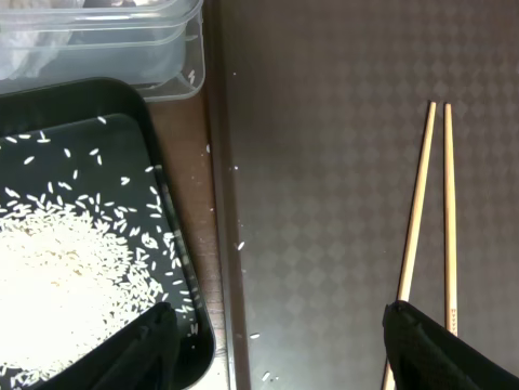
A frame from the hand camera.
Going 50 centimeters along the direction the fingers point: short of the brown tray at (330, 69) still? no
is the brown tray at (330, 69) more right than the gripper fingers yes
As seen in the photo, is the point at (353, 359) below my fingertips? yes
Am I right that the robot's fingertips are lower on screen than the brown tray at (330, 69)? yes
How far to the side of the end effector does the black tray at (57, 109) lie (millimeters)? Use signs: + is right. -134
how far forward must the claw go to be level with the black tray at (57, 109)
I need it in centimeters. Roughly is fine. 14
